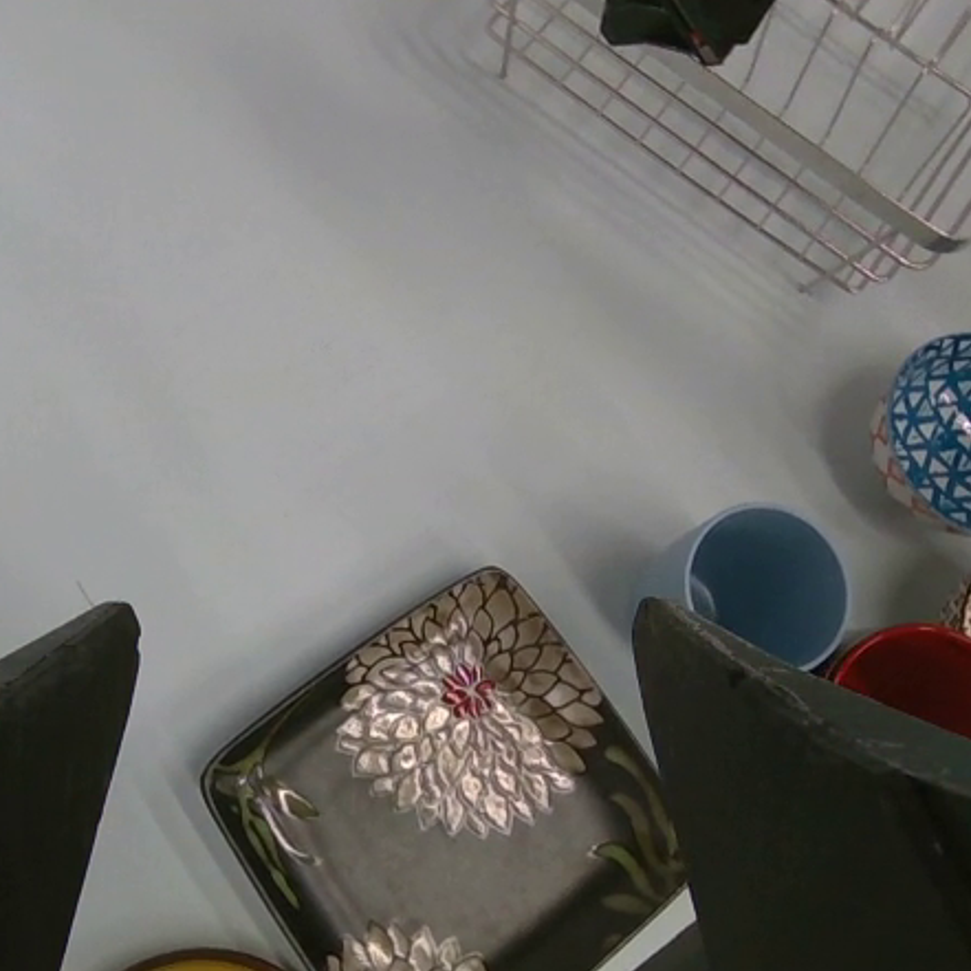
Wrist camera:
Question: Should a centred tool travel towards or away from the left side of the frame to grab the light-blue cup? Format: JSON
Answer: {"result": "away from"}

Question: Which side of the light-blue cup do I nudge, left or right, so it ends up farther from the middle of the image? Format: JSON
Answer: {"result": "left"}

